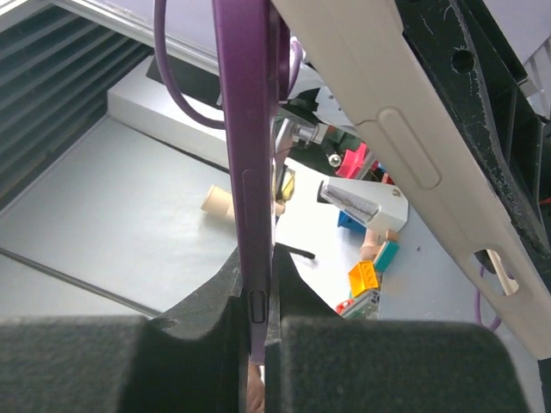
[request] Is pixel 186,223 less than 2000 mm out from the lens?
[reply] No.
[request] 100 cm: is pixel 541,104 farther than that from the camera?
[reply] No.
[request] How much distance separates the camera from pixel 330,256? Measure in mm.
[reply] Around 2893 mm.
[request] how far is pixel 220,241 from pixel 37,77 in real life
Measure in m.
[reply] Around 1.745 m.
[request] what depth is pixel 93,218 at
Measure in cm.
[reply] Around 293.7 cm.
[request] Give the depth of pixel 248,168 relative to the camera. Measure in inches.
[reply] Around 3.1 in.
